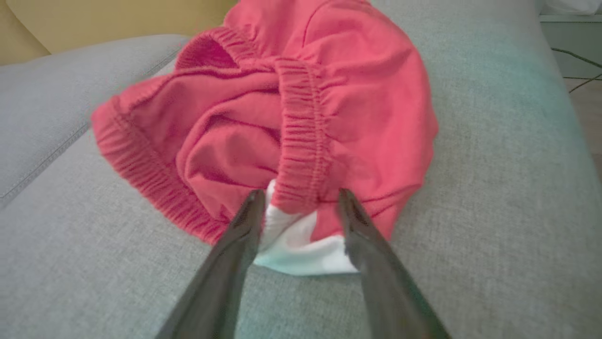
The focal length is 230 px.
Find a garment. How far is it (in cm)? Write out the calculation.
Pixel: (357, 84)
Edges: (177, 226), (415, 47)
Apparent span = √((415 - 177)² + (226 - 47)²) = 298 px
Physical span ≈ 13.7 cm
Depth = focal length · physical span / apparent span = 230 · 13.7 / 298 = 10.6 cm
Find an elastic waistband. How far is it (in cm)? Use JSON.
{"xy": [301, 155], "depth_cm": 9.2}
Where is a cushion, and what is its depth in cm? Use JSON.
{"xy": [494, 197], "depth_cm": 11.5}
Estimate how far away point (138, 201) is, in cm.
15.1
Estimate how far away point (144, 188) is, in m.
0.100
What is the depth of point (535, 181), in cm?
11.8
